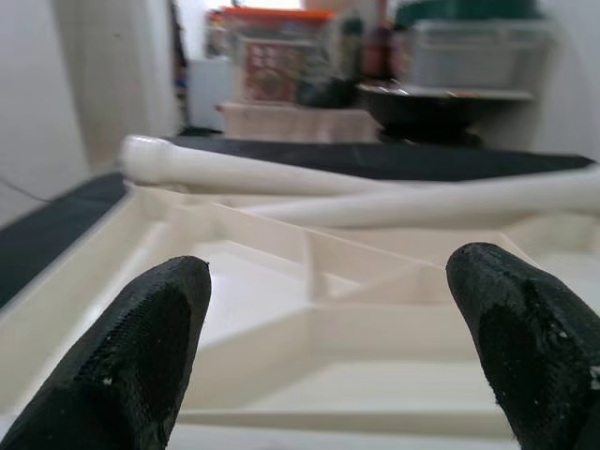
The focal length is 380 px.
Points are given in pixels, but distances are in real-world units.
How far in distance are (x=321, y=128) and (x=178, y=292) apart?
1.241 metres

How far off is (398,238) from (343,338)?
5.61 inches

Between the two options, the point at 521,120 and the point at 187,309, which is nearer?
the point at 187,309

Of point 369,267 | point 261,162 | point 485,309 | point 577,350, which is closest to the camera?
point 577,350

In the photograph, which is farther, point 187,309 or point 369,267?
point 369,267

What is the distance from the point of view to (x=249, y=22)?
1199 mm

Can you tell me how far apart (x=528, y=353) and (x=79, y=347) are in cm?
7.8

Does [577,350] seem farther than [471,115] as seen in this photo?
No

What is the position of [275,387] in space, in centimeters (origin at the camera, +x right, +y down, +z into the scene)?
(-1.1, 8.0, 18.2)

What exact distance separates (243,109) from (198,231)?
3.281ft

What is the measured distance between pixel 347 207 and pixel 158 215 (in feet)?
0.586

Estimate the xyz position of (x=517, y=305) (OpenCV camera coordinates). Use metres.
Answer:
(0.042, 0.016, 0.072)

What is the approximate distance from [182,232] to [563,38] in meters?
0.928

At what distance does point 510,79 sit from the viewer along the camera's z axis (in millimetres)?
874

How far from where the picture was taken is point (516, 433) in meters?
0.073

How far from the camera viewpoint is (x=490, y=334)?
8.0cm

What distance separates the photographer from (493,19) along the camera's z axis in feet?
2.734

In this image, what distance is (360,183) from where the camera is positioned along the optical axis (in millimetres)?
383

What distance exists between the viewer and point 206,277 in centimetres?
9.7

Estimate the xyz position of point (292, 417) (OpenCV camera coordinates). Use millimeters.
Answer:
(-3, 88, 170)

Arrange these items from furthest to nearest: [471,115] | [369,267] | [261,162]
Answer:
[471,115]
[261,162]
[369,267]

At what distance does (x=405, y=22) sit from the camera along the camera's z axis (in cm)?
93.8

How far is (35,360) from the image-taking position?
186 millimetres
